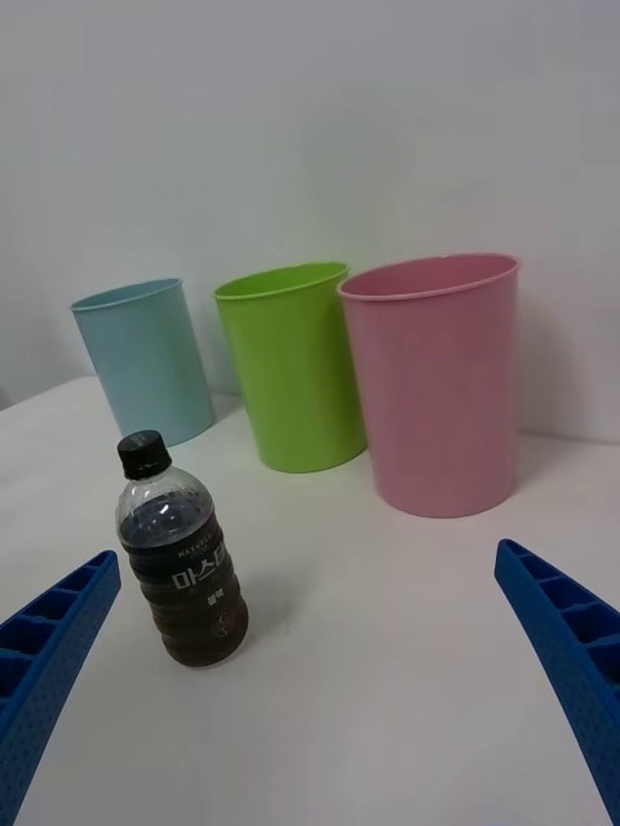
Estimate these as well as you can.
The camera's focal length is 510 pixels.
The estimated width of the pink bin at pixel (x=435, y=365) is six inches.
Between the lime green bin at pixel (x=289, y=345) and the light blue bin at pixel (x=147, y=356), the lens is nearest to the lime green bin.
The light blue bin at pixel (x=147, y=356) has a width of six inches.
